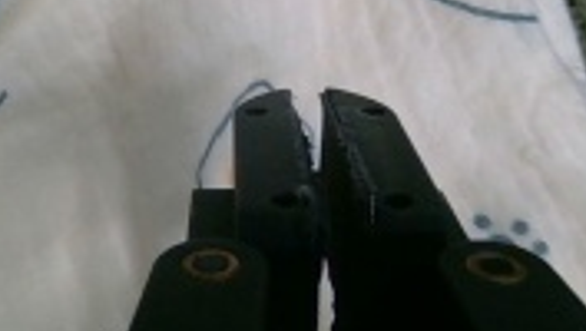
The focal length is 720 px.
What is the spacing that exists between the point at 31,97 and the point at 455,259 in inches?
3.50

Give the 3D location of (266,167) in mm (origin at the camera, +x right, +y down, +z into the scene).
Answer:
(-3, 0, 88)

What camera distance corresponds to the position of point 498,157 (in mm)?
149

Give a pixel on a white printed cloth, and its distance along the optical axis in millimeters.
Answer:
[206, 24], 133 millimeters

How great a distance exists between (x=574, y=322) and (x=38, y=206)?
0.10 m

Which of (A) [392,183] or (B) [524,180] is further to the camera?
(B) [524,180]

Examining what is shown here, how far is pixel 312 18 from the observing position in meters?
0.14

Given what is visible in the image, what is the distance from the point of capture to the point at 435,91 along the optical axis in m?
0.14

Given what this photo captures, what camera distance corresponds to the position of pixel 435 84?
0.14 meters

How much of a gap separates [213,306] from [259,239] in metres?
0.01

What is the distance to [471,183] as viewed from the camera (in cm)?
14.9

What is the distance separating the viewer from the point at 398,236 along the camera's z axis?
3.03 inches

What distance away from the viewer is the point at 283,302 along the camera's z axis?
80 mm

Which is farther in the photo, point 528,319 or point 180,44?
point 180,44

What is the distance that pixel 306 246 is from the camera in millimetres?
79

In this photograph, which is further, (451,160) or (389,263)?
(451,160)

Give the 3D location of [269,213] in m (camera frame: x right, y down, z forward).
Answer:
(-0.003, 0.005, 0.079)

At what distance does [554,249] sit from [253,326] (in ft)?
0.35
